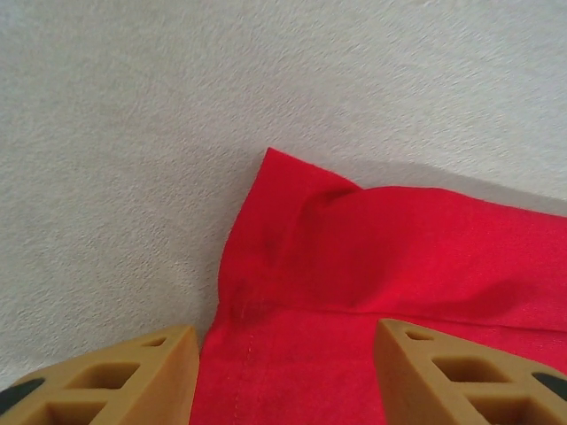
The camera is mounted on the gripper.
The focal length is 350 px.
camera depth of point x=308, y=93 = 10.4 centimeters
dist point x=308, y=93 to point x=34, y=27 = 7.4 centimeters
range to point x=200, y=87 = 9.7 centimeters
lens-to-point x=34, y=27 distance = 8.7 centimeters
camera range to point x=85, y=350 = 9.5 centimeters
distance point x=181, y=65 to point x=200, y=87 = 0.8 centimeters
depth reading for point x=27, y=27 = 8.6 centimeters
